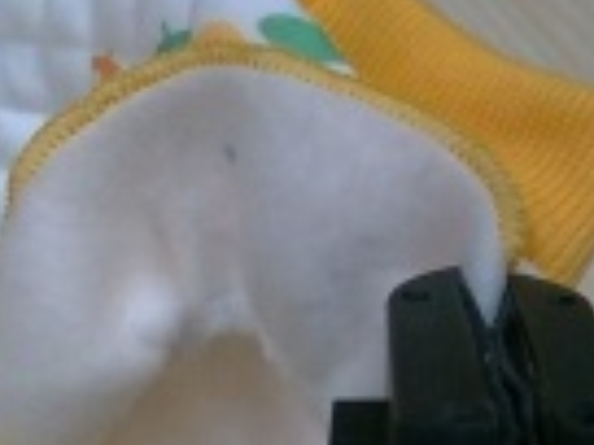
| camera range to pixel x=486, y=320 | 96 millimetres. |
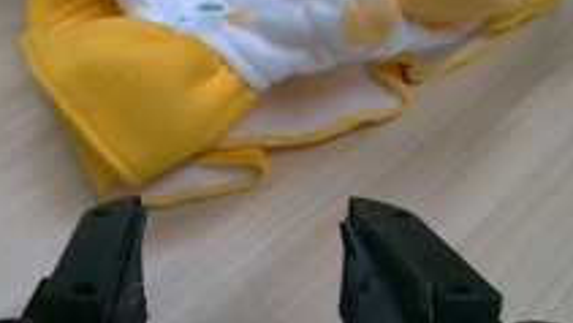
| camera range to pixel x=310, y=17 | 165 millimetres. |
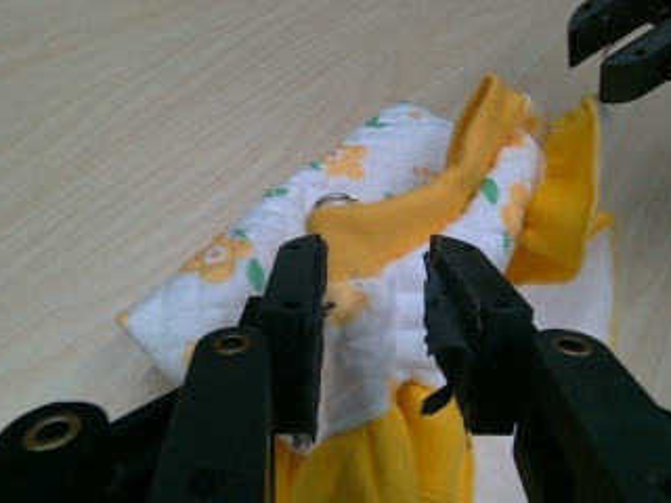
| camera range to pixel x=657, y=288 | 245 millimetres. |
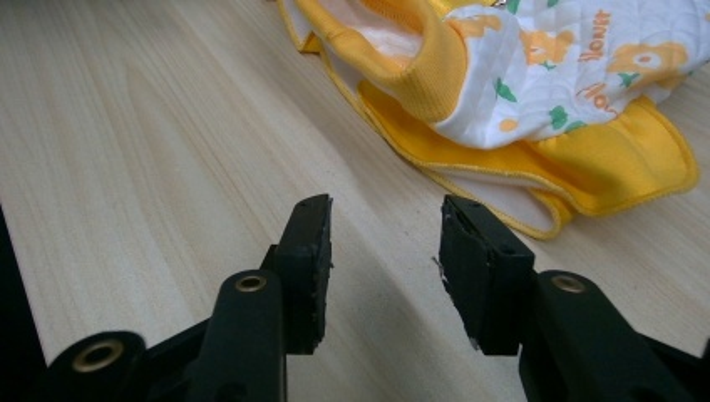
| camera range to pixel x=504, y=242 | 74 millimetres. |
